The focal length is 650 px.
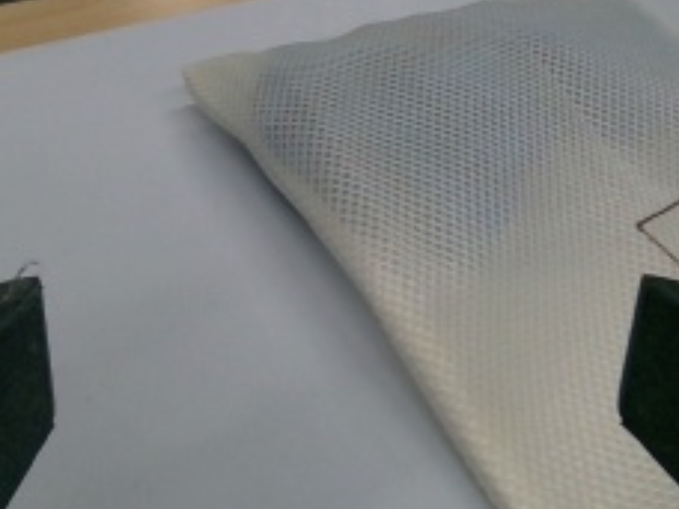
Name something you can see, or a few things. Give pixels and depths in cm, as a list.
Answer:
- bag (558, 191): 27.5 cm

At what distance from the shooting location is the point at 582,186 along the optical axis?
0.918ft

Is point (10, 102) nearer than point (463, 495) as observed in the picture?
No

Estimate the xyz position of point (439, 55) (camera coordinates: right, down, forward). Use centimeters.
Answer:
(4.4, -9.0, 30.1)

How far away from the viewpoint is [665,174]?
0.296 metres

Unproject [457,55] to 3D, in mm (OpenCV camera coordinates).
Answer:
(52, -90, 302)

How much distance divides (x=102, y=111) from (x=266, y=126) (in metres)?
0.100

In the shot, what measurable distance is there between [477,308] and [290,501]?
0.094m

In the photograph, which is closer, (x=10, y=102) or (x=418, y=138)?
(x=418, y=138)

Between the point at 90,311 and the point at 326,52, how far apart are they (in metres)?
0.157

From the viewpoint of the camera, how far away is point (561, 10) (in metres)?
0.347

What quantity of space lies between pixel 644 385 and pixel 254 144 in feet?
0.688

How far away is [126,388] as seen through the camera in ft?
0.701

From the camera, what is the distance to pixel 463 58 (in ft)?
0.990

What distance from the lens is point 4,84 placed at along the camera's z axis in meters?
0.324

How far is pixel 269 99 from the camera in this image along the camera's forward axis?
28.0 cm

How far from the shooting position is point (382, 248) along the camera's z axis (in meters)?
0.236
